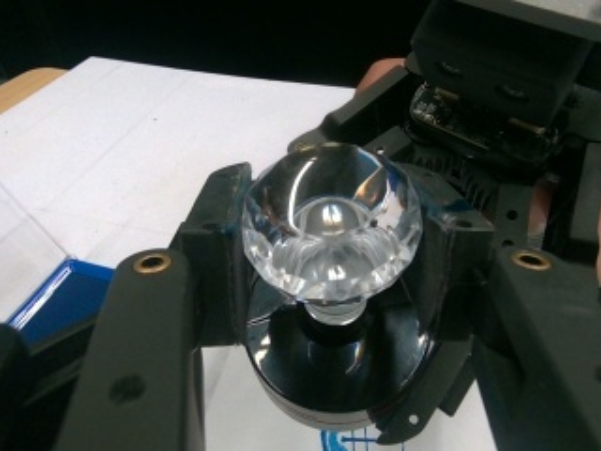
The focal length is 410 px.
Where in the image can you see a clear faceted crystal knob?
(329, 220)

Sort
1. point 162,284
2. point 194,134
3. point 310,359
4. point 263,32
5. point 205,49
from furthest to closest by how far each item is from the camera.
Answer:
point 205,49
point 263,32
point 194,134
point 310,359
point 162,284

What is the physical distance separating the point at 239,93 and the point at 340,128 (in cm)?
35.8

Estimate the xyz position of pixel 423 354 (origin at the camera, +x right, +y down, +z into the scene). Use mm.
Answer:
(30, 32, 100)

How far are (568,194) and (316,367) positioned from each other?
9.6 centimetres

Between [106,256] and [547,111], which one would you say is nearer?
[547,111]

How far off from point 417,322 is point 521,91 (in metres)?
0.07

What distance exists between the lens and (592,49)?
0.329 ft

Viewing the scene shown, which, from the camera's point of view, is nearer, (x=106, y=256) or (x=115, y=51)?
(x=106, y=256)

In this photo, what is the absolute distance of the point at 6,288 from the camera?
26.6 cm

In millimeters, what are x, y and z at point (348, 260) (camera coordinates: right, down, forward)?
(9, 6, 75)

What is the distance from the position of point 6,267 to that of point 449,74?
30.2cm

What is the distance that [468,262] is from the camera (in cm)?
7.7

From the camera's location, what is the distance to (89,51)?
1071 mm

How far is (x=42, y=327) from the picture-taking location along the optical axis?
0.744 ft

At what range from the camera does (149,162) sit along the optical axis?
0.37 metres

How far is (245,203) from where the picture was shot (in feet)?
0.28

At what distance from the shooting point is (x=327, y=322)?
0.312 feet
